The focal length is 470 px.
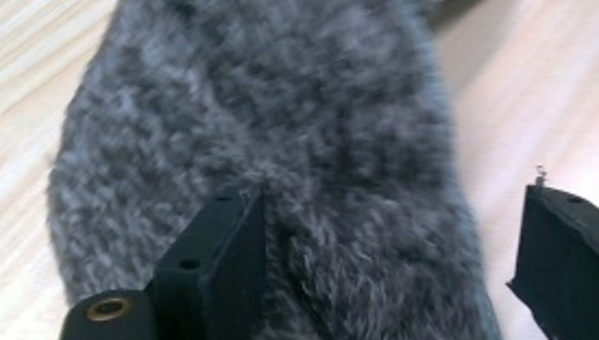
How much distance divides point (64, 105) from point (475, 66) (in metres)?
0.138

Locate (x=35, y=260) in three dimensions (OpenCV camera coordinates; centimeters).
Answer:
(-7.6, 2.6, 14.4)

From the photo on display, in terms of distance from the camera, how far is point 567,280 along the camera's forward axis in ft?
0.249

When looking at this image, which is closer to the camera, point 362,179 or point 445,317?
point 445,317

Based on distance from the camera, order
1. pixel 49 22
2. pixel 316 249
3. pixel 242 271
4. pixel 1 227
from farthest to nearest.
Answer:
pixel 49 22 → pixel 1 227 → pixel 316 249 → pixel 242 271

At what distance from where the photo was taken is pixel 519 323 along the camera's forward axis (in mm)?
105

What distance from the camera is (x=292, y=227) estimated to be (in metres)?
0.110

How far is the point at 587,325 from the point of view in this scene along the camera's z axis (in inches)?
2.76

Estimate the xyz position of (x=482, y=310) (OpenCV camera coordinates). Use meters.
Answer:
(0.039, 0.030, 0.095)

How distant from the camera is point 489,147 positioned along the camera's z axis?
5.44 inches

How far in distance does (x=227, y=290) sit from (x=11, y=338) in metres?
0.091

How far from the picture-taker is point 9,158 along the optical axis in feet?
0.533

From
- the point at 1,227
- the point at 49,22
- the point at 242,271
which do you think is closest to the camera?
the point at 242,271

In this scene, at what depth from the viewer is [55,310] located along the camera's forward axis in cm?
13.5

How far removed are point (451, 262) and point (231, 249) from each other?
50 millimetres

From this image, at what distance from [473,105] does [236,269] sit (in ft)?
0.325

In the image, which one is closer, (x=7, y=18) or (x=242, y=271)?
(x=242, y=271)

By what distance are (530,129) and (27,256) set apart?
0.154 meters

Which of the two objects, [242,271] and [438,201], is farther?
[438,201]

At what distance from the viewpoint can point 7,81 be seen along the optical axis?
17.8 cm

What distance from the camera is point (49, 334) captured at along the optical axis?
0.437 ft

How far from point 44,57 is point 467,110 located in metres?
0.148

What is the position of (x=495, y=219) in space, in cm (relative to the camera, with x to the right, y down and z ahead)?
(5.5, 1.4, 12.6)
